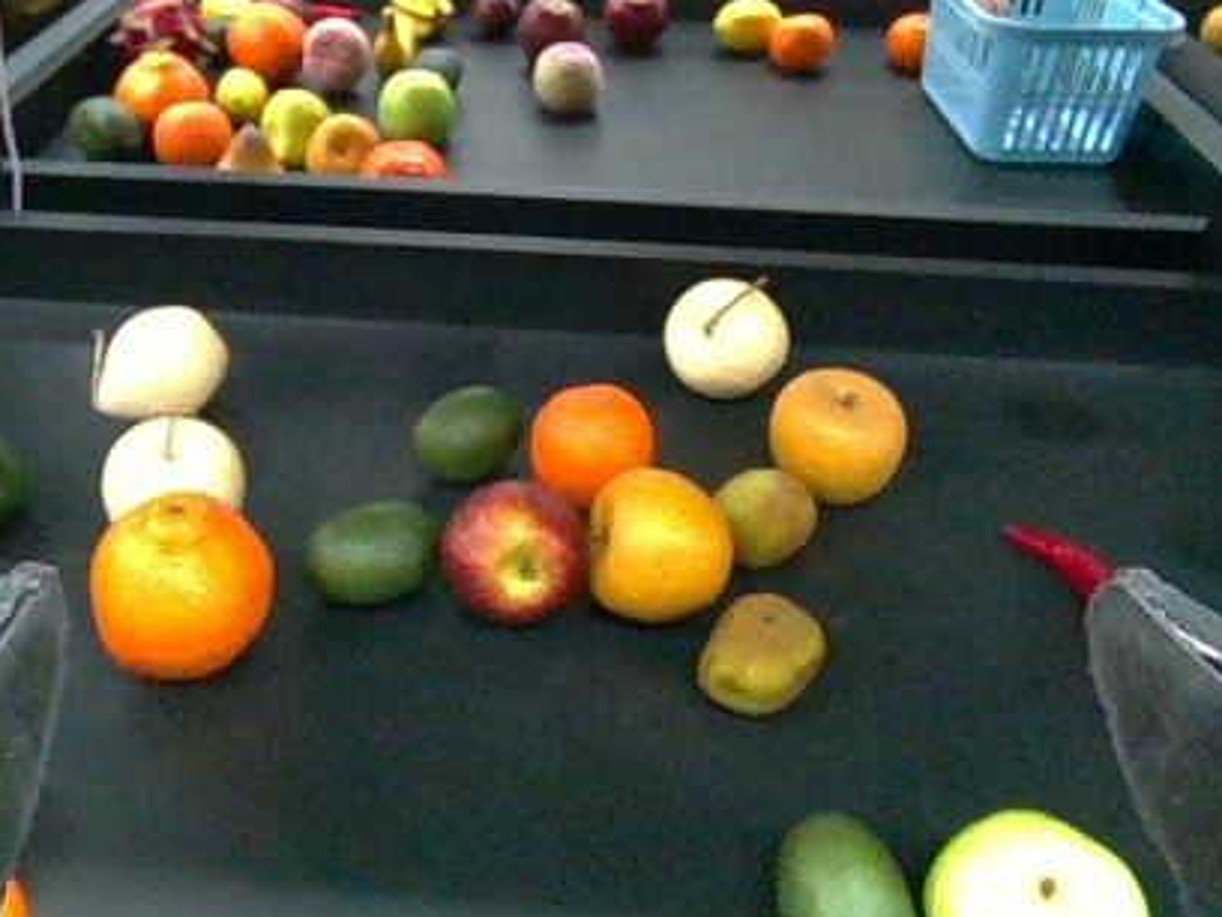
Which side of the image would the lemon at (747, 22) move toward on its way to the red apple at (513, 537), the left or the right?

Left

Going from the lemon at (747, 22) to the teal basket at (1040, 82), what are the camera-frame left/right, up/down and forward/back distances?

Right by 237 mm, down by 168 mm and back by 384 mm

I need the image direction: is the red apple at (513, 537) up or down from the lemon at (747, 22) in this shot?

Down

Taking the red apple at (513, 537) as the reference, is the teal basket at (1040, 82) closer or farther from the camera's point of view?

Farther

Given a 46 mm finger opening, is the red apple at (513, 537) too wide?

Yes

